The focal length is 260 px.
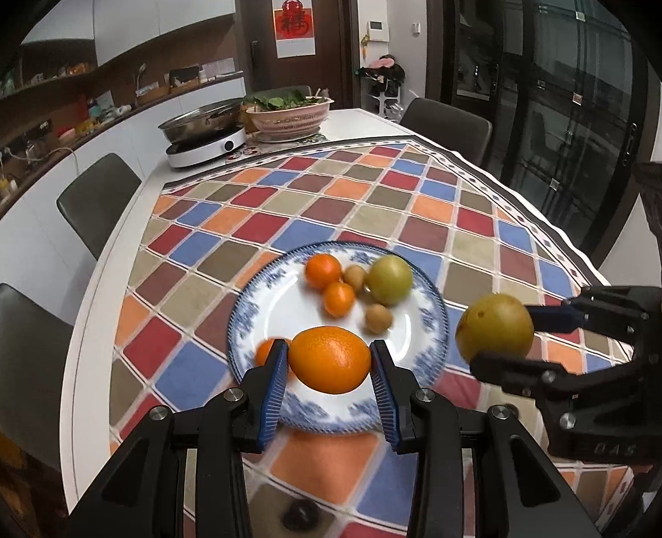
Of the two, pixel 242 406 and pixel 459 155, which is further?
pixel 459 155

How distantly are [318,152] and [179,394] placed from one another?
0.571 meters

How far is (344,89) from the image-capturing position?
1.970m

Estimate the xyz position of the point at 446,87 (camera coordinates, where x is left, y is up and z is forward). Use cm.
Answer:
(-84.8, 134.1, 142.2)

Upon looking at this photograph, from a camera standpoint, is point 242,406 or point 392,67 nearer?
point 242,406

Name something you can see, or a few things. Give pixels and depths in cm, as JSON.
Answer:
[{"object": "blue-and-white plate", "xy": [433, 315], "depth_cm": 23.9}, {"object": "checkered tablecloth", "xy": [374, 197], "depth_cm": 42.0}, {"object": "pot", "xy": [205, 134], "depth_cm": 56.7}, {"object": "green apple", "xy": [391, 279], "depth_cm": 24.1}]

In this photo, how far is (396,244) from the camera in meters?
0.332

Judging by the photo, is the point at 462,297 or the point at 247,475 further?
the point at 462,297

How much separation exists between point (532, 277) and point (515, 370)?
269 millimetres

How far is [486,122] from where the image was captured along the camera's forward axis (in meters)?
0.548

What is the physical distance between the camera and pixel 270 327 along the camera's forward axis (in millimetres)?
248

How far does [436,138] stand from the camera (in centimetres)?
69.2

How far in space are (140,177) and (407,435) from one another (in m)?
2.016

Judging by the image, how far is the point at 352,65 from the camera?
171.1 centimetres

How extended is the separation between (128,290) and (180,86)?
5.848 ft

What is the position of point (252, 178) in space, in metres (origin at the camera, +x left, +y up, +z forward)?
(0.164, 0.191, 0.505)

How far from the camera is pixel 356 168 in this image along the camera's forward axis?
509mm

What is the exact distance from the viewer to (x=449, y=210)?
0.392 meters
